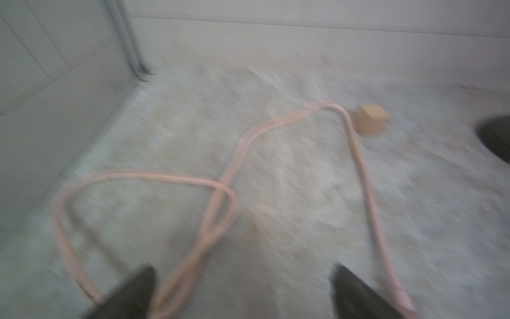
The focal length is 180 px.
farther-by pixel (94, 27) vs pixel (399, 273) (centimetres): 12.7
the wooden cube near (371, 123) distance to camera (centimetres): 25.8
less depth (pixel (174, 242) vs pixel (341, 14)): pixel (174, 242)
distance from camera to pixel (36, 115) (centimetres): 21.0
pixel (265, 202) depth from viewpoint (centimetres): 19.0
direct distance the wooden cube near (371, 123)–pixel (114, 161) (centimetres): 33.1
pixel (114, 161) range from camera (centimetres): 21.0
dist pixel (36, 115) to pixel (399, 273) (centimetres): 41.9
